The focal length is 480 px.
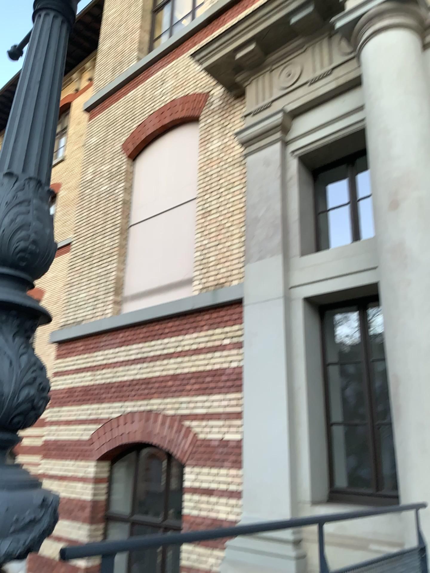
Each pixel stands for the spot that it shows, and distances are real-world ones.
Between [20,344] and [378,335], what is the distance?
4.19 m

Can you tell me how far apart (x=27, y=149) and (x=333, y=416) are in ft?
13.8

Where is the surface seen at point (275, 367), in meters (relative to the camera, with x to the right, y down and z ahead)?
(0.62, 0.88, 4.85)

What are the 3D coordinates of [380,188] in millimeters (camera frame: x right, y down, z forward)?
(1312, -728, 3756)

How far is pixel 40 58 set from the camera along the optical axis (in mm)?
1386

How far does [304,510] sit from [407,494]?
4.92 feet

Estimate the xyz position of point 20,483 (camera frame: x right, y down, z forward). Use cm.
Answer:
(-38, 40, 94)

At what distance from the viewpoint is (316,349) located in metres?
4.91

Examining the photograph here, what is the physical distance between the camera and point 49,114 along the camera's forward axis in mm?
1316

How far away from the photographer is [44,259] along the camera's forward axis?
122cm

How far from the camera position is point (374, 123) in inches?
158

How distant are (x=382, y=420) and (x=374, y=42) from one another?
3422 millimetres

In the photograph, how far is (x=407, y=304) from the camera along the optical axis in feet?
10.8

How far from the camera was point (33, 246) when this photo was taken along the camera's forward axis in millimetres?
1159

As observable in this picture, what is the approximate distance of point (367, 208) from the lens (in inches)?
190

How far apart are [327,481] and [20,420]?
4.16 metres

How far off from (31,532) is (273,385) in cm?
401

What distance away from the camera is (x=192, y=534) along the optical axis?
4.45 feet
